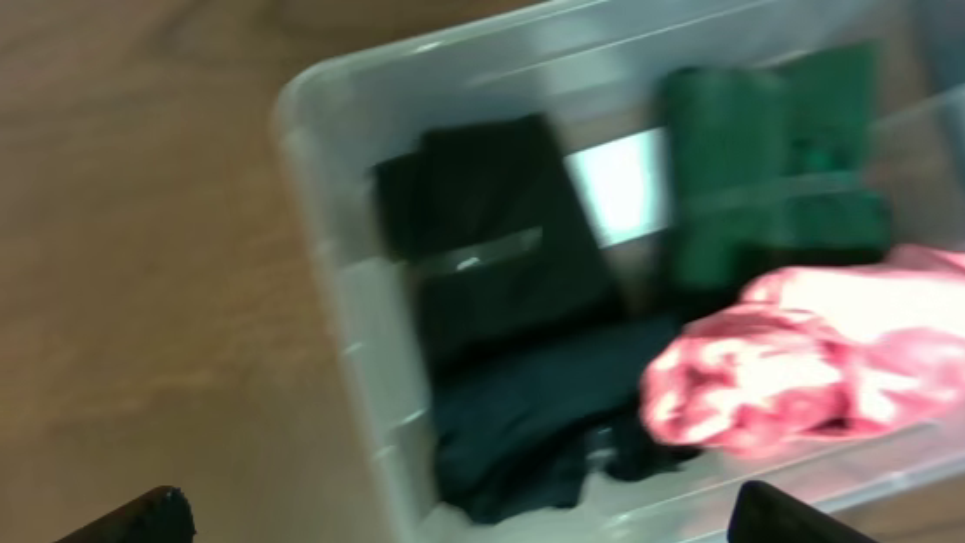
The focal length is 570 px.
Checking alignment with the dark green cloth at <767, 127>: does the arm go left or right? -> right
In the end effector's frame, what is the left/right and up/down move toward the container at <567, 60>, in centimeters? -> 6.6 cm to the right, then 6.2 cm up
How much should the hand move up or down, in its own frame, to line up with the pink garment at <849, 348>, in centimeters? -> 7.6 cm down
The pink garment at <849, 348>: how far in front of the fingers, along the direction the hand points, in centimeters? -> about 19.0 cm
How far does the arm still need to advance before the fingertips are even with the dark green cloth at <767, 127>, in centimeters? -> about 28.5 cm
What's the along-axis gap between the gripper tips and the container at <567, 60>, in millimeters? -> about 275 mm
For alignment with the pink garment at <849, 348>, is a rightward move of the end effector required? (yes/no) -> yes
